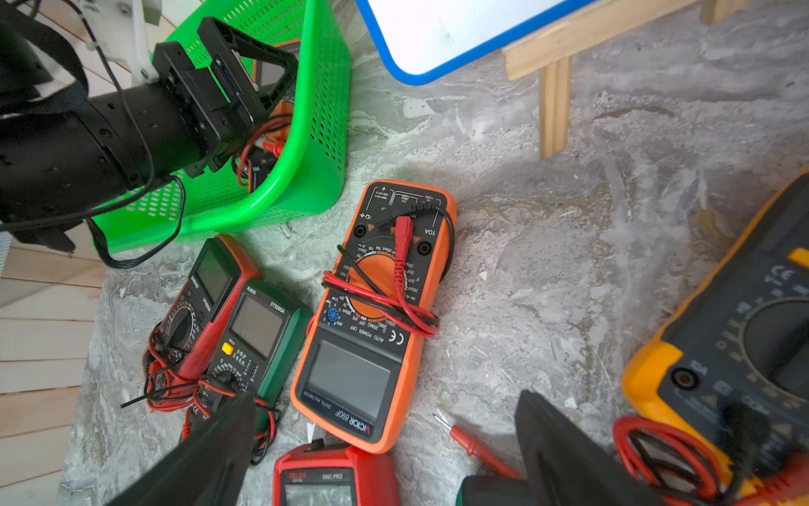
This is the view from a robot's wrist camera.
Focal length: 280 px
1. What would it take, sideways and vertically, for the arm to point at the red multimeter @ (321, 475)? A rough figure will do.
Move the gripper 44 mm left and 119 mm down.
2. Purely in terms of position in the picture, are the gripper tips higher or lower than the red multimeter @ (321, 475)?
The gripper tips are higher in the picture.
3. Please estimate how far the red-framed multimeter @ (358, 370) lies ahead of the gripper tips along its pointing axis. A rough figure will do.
Looks like 75 mm.
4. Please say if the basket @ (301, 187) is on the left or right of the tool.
Hmm, left.
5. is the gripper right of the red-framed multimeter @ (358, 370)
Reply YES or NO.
YES.
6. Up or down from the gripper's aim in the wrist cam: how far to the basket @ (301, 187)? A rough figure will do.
Jog 26 mm up.
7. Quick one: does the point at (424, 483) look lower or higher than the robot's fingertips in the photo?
In the photo, the point at (424, 483) appears lower than the robot's fingertips.
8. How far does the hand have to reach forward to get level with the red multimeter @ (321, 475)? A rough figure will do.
41 mm in the pointing direction.
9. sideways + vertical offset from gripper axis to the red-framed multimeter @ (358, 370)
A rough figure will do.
Aligning the claw with the red-framed multimeter @ (358, 370) in the gripper frame takes 21 mm left and 67 mm down.
